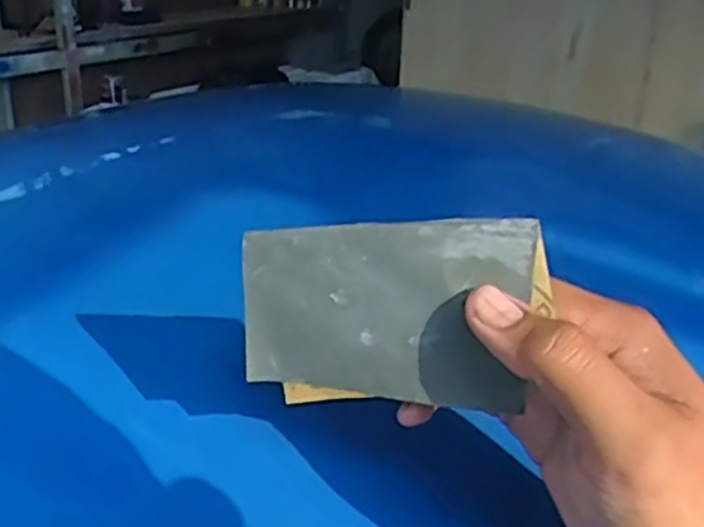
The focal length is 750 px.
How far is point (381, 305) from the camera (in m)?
0.29
